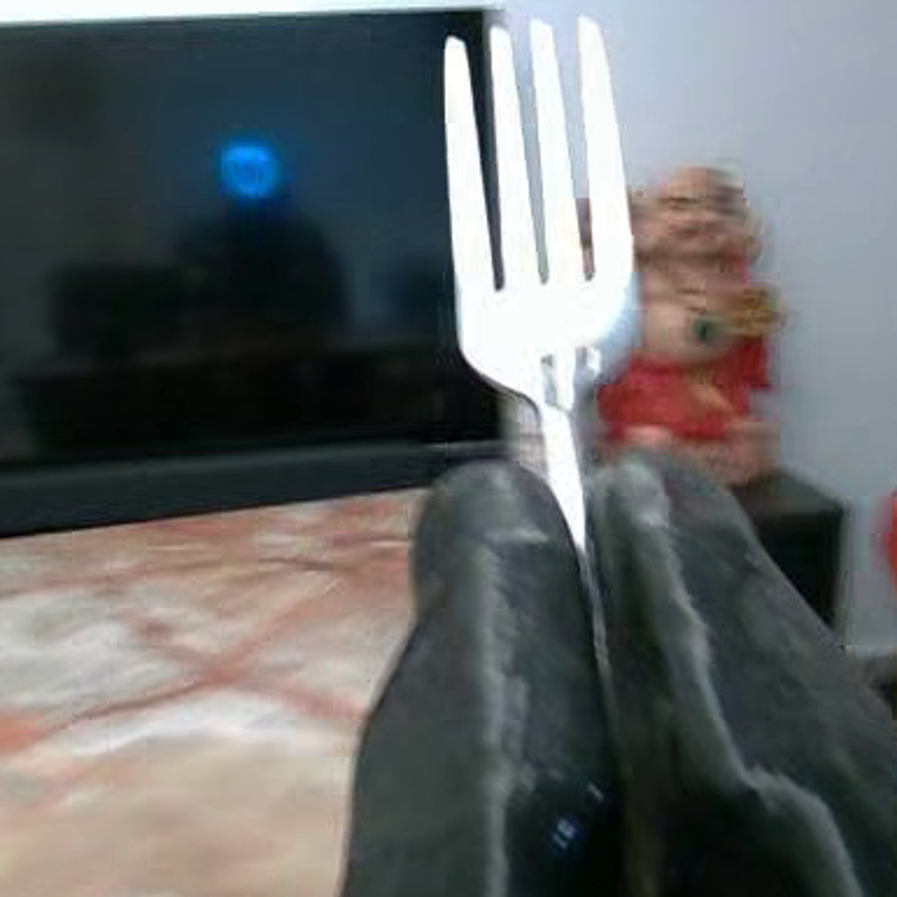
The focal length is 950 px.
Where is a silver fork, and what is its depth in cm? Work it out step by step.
Location: (551, 336)
Endpoints: (458, 295), (634, 284)
Size in pixels = √((634 − 458)² + (295 − 284)²) = 176 px
Real size ≈ 2.3 cm
Distance from the camera = focal length × real size / size in pixels = 950 × 2.3 / 176 = 12.4 cm
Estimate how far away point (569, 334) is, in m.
0.12
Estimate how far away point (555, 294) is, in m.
0.12
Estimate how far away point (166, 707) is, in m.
0.52
